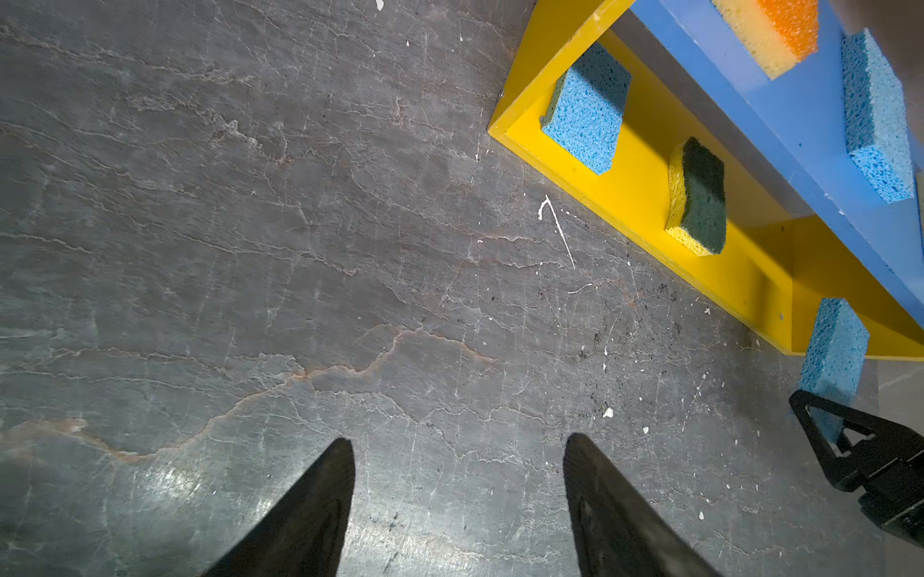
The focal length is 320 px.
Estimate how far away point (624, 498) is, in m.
0.07
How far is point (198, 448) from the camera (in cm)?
17.2
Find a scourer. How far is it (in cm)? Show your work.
Location: (694, 171)
Edge pixels: (694, 253), (700, 143)
Size in the image = √((700 - 694)² + (253 - 143)²) = 110 px
True size ≈ 11.7 cm
Depth = focal length · true size / size in the image = 320 · 11.7 / 110 = 34.0 cm
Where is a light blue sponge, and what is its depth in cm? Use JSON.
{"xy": [839, 341], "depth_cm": 31.3}
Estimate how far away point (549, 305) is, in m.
0.28
